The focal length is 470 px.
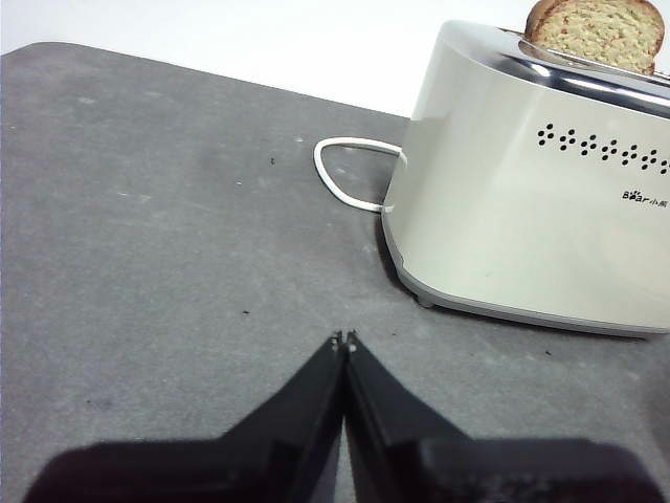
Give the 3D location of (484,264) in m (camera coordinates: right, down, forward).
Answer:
(0.097, 0.009, 0.326)

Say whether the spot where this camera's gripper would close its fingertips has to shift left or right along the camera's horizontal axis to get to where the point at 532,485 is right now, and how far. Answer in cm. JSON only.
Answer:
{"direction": "right", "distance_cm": 2.0}

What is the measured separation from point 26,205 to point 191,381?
0.678 ft

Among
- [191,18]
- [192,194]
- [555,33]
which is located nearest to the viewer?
[555,33]

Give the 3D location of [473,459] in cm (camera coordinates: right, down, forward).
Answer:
(1.5, 2.4, 5.4)

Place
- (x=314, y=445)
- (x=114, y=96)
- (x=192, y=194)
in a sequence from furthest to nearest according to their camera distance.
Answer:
1. (x=114, y=96)
2. (x=192, y=194)
3. (x=314, y=445)

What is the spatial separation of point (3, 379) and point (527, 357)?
319 millimetres

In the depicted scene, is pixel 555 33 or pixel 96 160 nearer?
pixel 555 33

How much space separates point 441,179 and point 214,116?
14.55 inches

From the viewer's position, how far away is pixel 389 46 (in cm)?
72.9

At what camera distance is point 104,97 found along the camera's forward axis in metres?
0.553

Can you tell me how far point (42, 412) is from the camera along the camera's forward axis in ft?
0.748

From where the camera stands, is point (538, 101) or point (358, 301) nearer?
point (538, 101)

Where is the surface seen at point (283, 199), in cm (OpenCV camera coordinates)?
(-5.7, -5.0, 45.3)

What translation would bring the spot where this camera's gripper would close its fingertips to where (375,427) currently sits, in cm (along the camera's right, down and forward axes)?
(0.5, 0.1, -4.1)

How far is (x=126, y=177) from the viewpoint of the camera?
1.374 ft

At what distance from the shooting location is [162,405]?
246 millimetres

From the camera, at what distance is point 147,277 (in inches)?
12.63

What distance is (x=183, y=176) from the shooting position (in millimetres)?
444

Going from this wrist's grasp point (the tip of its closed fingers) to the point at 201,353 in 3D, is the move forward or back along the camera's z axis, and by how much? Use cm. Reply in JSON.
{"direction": "forward", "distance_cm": 15.5}

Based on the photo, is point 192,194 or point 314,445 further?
point 192,194

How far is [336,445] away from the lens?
0.115 meters

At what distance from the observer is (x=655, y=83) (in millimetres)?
291

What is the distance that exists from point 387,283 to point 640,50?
25.1 cm

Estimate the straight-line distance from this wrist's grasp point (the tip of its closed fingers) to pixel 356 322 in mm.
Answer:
210

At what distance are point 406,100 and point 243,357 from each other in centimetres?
60.8

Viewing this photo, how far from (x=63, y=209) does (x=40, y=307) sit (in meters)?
0.110
